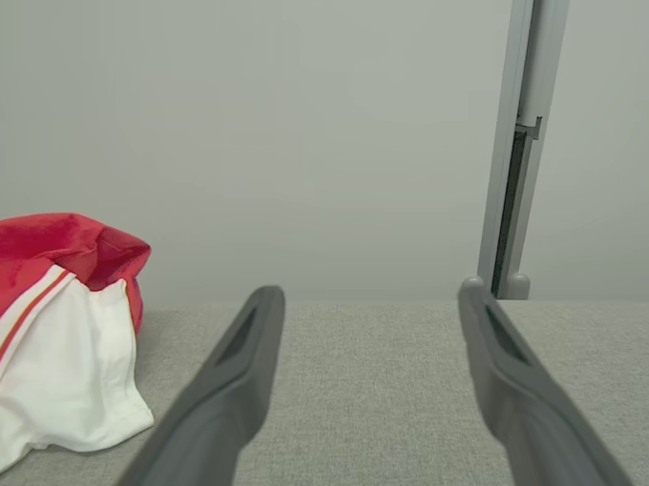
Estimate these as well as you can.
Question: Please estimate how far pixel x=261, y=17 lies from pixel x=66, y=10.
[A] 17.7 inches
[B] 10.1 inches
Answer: [B] 10.1 inches

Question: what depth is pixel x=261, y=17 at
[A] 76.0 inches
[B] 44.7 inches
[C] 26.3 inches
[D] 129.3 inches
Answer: [C] 26.3 inches

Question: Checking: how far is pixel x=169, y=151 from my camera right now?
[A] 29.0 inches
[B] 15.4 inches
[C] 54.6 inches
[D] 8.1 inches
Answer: [A] 29.0 inches

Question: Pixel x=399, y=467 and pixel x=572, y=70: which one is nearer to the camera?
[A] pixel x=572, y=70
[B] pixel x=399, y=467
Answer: [B] pixel x=399, y=467

